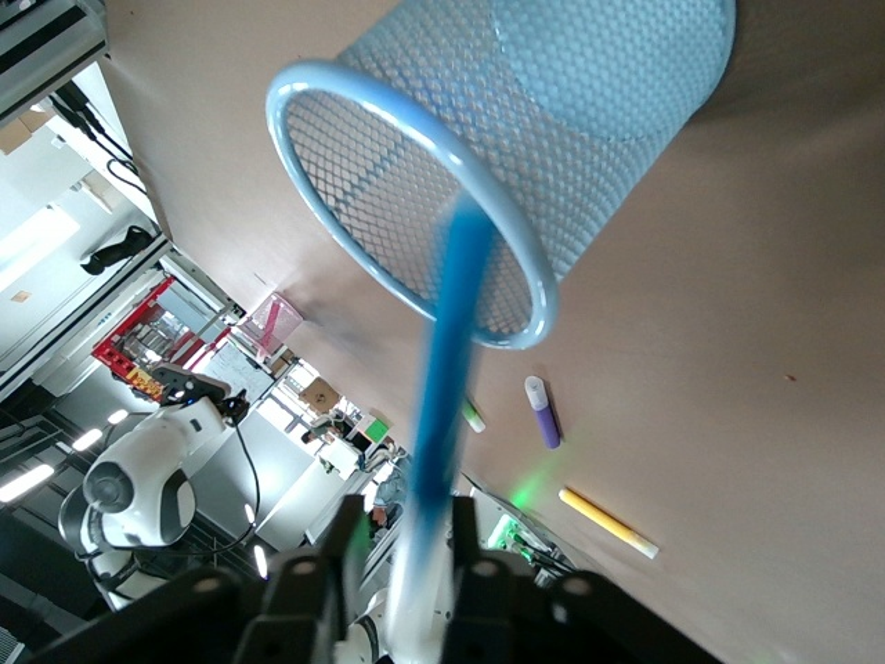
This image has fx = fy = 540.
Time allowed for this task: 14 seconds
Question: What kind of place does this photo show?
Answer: It looks like an indoor robotics workspace with a tabletop and robot arms.

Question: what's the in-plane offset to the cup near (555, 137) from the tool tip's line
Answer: Jog 33 mm to the right and 106 mm up.

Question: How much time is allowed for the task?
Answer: 14 seconds

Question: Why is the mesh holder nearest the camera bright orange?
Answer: It isn't orange; the nearest mesh holder is light blue.

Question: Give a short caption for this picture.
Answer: Gripper moving a pen near a mesh holder

